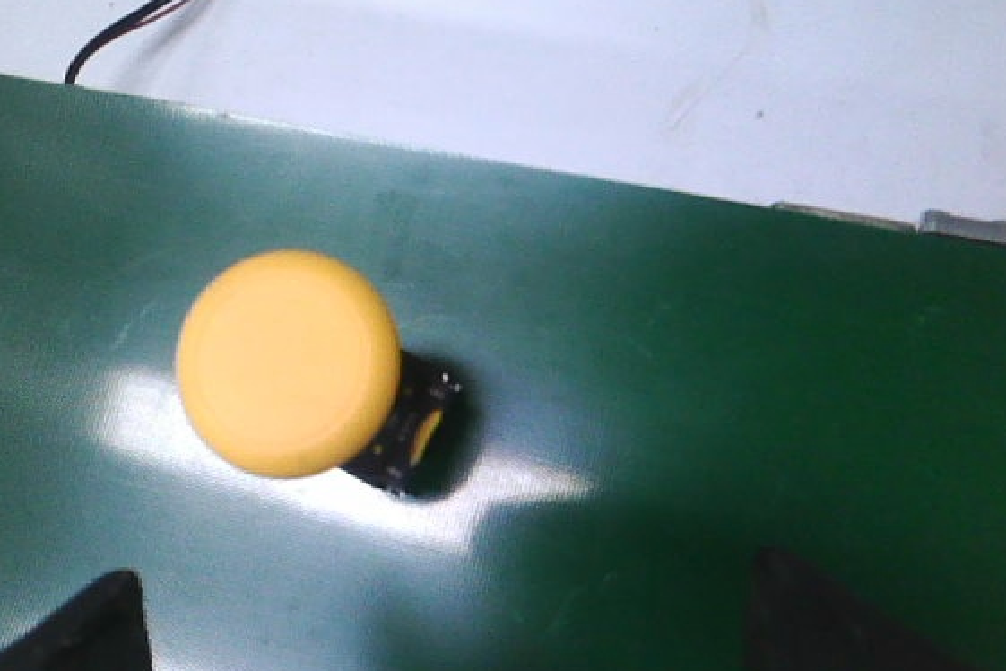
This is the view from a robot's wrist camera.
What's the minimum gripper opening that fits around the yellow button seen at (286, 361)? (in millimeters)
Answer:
37
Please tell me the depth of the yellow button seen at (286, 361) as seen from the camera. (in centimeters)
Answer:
14.2
